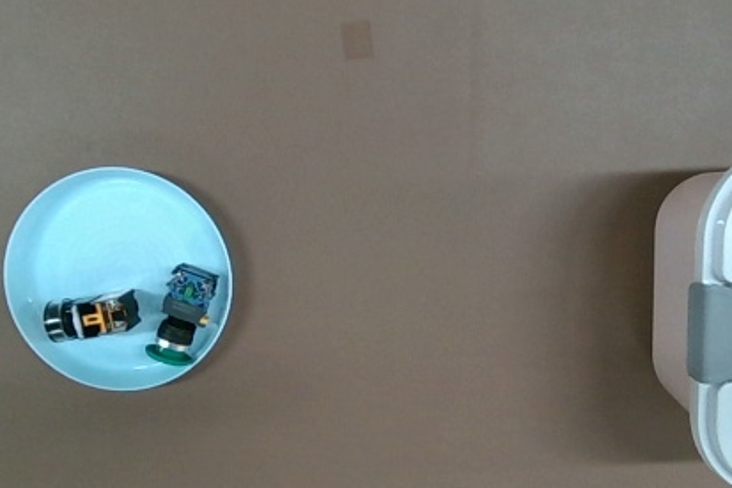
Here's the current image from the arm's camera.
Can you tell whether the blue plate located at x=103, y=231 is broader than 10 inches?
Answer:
no
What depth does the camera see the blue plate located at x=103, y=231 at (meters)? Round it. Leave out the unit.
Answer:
0.57
